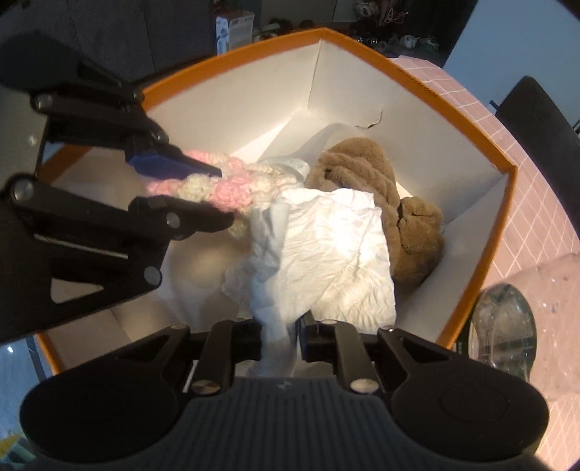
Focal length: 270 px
Check whether the distance from the camera to the surface at x=141, y=216 exceeds 20 cm. (yes/no) No
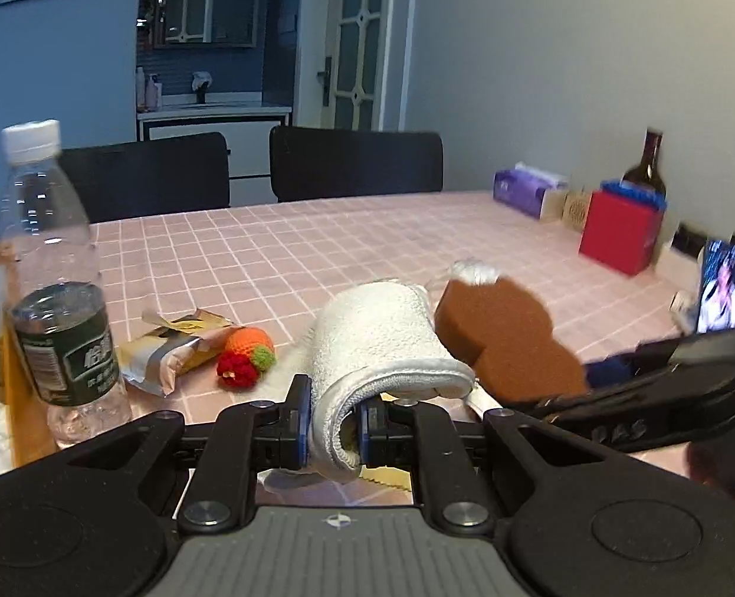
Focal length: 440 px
Check whether the distance from the camera to the surface at x=110, y=138 exceeds 81 cm. (yes/no) Yes
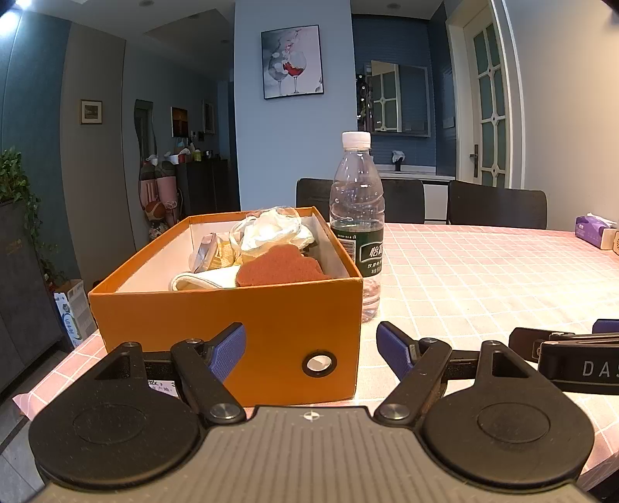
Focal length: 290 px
Check whether the distance from the camera to the surface at x=271, y=310 exceeds 34 cm. (yes/no) No
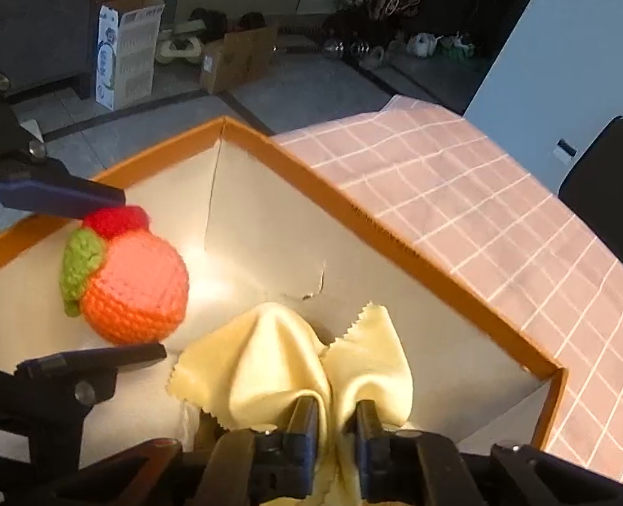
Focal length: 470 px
Check whether the distance from the camera to the surface at x=559, y=217 exceeds 98 cm. (yes/no) No
